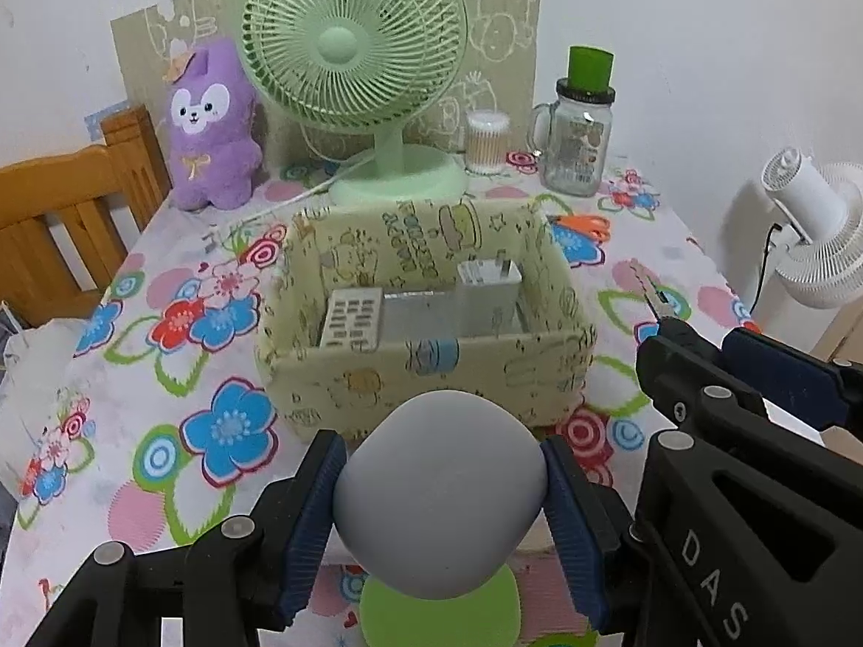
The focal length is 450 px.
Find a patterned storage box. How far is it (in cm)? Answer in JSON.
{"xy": [409, 246], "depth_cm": 37.5}
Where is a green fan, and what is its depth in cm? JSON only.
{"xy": [352, 23], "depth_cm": 31.7}
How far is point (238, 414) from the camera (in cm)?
33.1
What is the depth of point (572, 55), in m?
0.444
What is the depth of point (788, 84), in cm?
56.1
